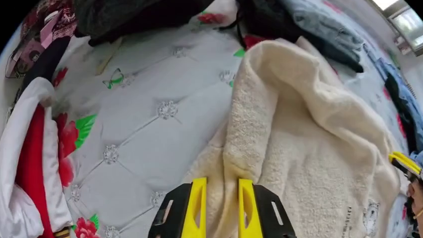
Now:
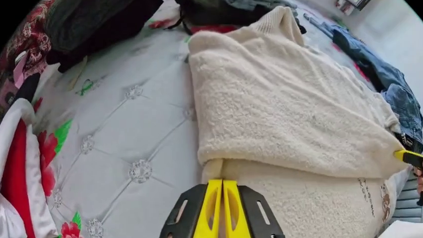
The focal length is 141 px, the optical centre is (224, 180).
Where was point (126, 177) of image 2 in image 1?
[148, 203]
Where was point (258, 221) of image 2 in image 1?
moved
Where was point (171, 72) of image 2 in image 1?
[212, 96]
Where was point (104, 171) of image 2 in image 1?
[127, 189]
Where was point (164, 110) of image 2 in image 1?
[195, 145]
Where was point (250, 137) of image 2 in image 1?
hidden
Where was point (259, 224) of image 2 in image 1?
moved
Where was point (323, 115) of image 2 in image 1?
[343, 189]
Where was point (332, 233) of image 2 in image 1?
out of view
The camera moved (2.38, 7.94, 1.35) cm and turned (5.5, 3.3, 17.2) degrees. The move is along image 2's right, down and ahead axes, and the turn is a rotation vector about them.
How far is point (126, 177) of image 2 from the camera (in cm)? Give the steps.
Same point in image 1: (148, 203)
Lens distortion: too large to triangulate
Depth by eye ≈ 14.7 cm
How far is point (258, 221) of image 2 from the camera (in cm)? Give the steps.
Same point in image 1: it moved, so can't triangulate
Depth by eye ≈ 8.2 cm
